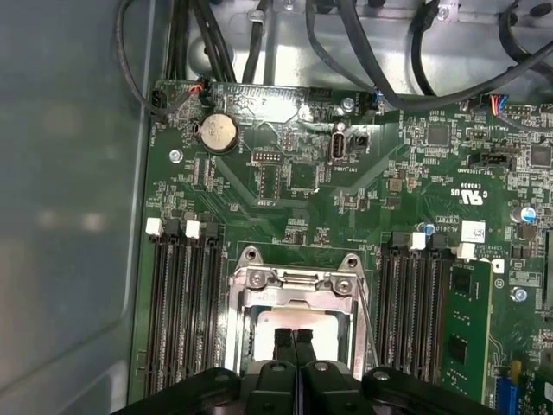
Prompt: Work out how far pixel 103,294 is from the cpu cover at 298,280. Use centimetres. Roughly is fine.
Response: 10 centimetres

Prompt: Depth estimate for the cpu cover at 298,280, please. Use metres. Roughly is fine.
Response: 0.18 metres

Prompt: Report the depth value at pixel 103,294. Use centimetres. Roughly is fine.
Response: 16 centimetres

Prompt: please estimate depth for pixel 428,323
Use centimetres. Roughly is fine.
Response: 18 centimetres

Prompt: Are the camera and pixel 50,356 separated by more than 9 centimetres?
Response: yes

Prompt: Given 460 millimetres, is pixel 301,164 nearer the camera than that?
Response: yes

